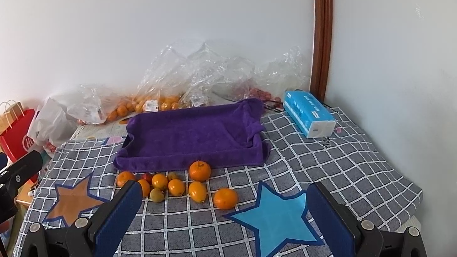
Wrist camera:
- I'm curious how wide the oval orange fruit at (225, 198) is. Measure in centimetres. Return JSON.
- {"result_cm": 4.2}
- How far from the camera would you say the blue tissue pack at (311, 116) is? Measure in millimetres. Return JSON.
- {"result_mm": 441}
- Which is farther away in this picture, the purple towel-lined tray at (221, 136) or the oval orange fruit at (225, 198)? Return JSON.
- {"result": "purple towel-lined tray"}
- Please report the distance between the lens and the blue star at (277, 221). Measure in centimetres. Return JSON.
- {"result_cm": 28.8}
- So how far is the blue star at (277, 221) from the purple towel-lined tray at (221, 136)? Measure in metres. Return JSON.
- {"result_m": 0.261}
